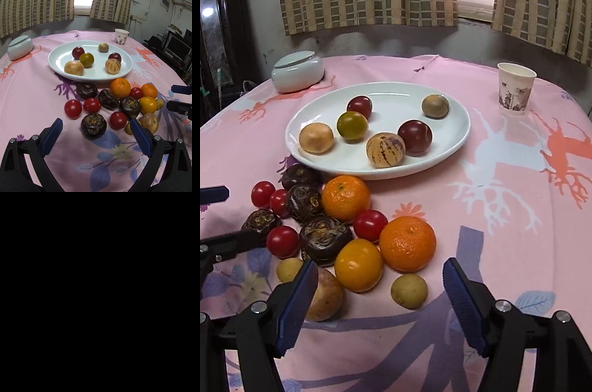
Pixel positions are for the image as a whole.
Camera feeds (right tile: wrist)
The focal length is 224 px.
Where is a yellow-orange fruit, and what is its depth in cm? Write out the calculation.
Pixel: (359, 265)
Opposite edges: (341, 284), (378, 248)
Apparent size = sqrt((378 - 341)^2 + (284 - 248)^2) = 52 px
True size: about 3.9 cm
Depth = focal length * true size / apparent size = 224 * 3.9 / 52 = 16.8 cm
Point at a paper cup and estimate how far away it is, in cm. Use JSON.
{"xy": [516, 89], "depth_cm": 28.7}
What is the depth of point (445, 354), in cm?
13.4
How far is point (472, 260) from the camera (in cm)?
18.0
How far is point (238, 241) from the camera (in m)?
0.141
